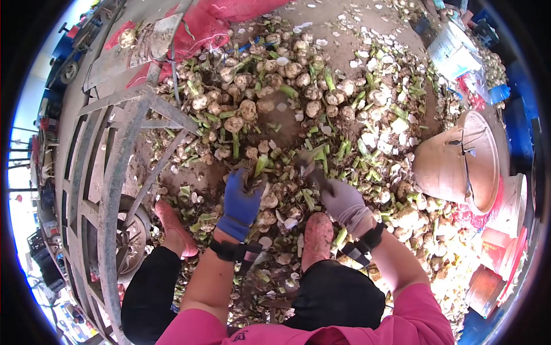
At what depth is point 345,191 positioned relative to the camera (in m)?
0.369

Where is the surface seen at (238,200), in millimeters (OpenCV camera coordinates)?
(-73, 40, 328)

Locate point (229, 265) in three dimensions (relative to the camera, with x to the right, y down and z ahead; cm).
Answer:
(-9.1, 16.4, 29.8)

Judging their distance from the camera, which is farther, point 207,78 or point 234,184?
point 207,78

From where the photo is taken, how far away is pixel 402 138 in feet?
1.625

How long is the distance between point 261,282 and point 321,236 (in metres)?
0.260

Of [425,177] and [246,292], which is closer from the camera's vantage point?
[425,177]

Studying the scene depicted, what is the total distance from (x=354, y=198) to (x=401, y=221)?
20.2 centimetres

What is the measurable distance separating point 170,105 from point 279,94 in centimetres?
34.1

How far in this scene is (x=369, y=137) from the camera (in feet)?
1.671

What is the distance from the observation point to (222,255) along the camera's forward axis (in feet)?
0.947

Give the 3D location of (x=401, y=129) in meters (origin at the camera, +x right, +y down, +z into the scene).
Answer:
(0.416, -0.167, 0.471)

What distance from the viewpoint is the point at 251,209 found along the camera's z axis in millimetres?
333

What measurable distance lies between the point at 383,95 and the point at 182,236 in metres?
0.795

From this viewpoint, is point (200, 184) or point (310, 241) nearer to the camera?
point (310, 241)

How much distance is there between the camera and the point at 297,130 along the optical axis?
53.9cm

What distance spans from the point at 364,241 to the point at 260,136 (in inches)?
16.89

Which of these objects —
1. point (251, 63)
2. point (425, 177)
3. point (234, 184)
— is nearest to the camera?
point (234, 184)

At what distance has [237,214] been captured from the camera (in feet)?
1.078

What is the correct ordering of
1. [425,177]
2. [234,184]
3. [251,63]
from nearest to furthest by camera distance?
[234,184], [425,177], [251,63]

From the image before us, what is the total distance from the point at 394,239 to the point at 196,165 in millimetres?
626

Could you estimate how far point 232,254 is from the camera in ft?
0.977

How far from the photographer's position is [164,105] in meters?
0.328
